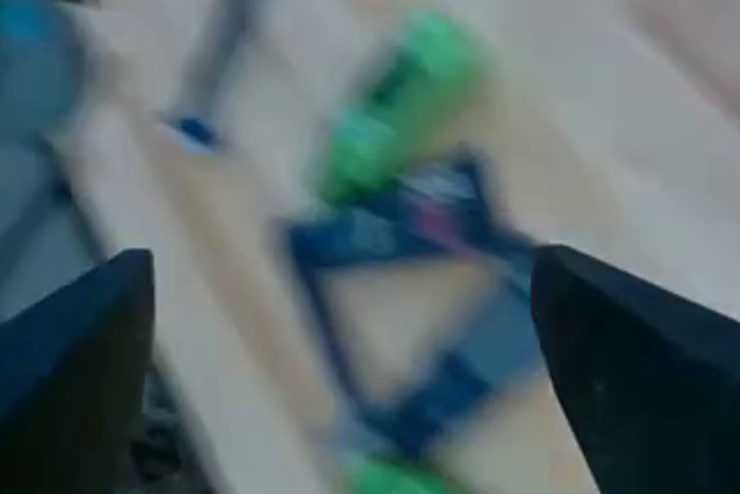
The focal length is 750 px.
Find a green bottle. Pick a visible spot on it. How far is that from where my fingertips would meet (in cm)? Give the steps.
Where the fingertips would meet: at (364, 294), depth: about 10.9 cm
Green bottle: at (417, 93), depth: about 31.4 cm
Ahead = object depth - fingertip depth = 31.4 - 10.9 = 20.5 cm
Right of the fingertips: about 4.2 cm
Down from the fingertips: about -4.9 cm
Distance = sqrt(ahead^2 + right^2 + down^2) = sqrt(20.5^2 + 4.2^2 + (-4.9)^2) = 21.5 cm
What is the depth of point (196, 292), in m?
0.438
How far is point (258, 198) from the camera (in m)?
0.408
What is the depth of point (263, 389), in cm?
40.0
